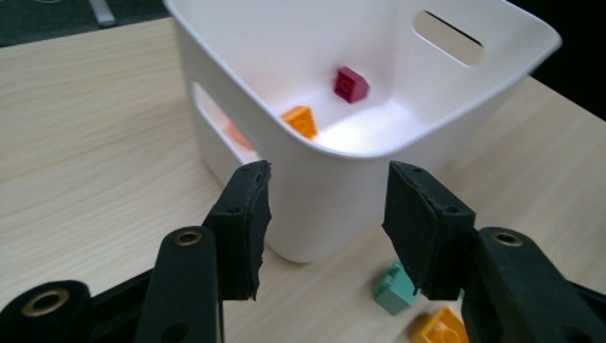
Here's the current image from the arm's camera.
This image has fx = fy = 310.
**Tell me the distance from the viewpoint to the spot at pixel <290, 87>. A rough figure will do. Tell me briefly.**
35 centimetres, roughly.

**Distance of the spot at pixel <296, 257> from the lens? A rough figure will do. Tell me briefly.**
Somewhere near 23 centimetres.

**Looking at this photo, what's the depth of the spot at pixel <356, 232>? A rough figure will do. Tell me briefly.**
Estimated at 26 centimetres.

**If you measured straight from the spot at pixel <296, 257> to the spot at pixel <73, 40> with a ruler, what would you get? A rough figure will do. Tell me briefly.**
38 centimetres

